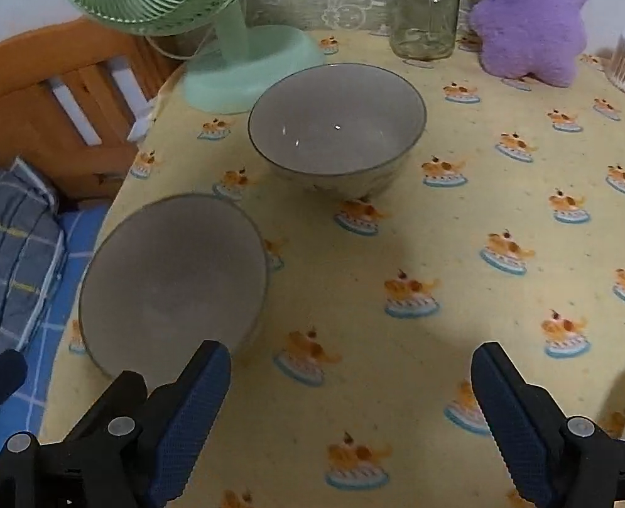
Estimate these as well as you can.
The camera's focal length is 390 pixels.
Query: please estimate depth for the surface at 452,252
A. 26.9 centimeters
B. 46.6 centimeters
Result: A
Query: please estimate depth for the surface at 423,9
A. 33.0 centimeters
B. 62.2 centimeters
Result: A
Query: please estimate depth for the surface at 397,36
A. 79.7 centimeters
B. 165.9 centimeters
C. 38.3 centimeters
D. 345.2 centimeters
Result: C
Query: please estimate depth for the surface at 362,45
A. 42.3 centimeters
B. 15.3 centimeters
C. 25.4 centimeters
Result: A
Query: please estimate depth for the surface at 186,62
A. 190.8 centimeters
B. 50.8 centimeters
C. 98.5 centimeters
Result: B
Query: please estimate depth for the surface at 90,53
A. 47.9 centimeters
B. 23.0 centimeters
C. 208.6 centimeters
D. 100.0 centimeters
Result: A
